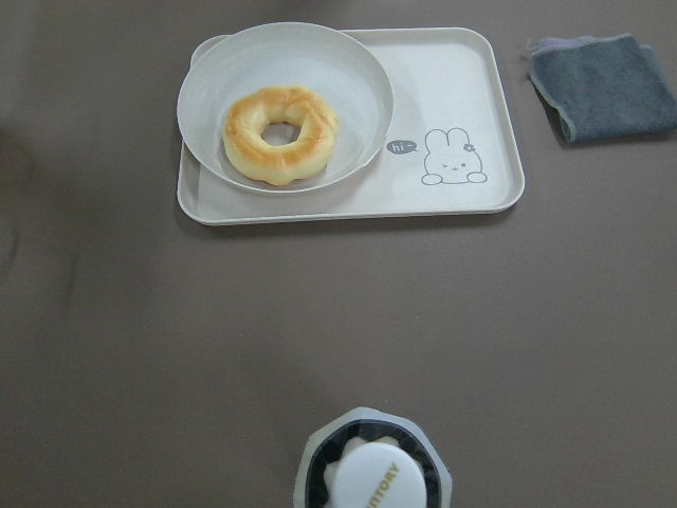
Is the spot at pixel (462, 336) located more distant from the camera compared to the spot at pixel (454, 94)? Write 1 for yes and 0 for no. Answer: 0
From the camera, how far is the spot at pixel (353, 165) in mm? Answer: Approximately 449 millimetres
what is distance of the spot at pixel (314, 377) to the camera
[mm] Answer: Approximately 373 millimetres
